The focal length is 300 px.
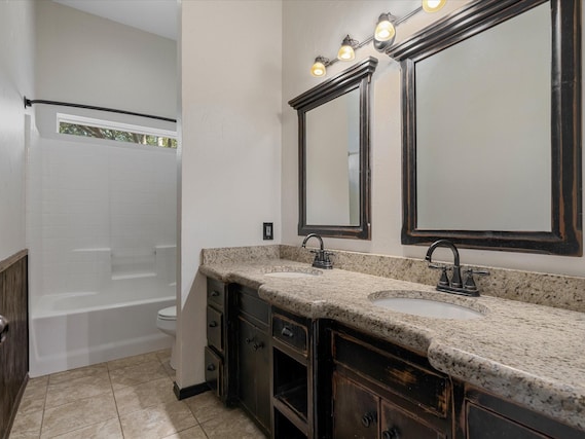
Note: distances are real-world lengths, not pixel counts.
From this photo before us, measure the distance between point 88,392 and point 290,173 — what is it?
6.47ft

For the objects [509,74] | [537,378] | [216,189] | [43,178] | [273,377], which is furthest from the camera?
[43,178]

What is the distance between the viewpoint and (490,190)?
1128mm

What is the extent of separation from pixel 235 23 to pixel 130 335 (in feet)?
8.43

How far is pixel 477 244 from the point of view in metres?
1.15

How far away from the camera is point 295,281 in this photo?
142 cm

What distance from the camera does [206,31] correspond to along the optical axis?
206 cm

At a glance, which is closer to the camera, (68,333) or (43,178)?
(68,333)

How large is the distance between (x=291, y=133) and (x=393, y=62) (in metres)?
0.93

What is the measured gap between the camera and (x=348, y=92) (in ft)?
5.78

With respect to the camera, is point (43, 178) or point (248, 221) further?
point (43, 178)

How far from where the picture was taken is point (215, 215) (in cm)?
209

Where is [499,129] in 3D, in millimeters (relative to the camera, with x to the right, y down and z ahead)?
(770, -336, 1096)

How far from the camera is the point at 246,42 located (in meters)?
2.22

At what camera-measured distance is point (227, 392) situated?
5.72ft

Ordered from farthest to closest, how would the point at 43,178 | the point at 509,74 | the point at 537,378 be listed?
the point at 43,178, the point at 509,74, the point at 537,378

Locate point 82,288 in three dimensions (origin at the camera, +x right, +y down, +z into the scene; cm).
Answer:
(-200, 66, 299)

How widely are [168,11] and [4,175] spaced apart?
2.22 metres

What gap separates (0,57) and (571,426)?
227cm

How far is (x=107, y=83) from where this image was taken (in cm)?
306

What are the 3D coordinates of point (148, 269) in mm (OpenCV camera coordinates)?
(-1543, 543, 3343)

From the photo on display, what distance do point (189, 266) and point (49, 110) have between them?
2141 millimetres

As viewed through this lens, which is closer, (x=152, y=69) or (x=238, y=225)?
(x=238, y=225)
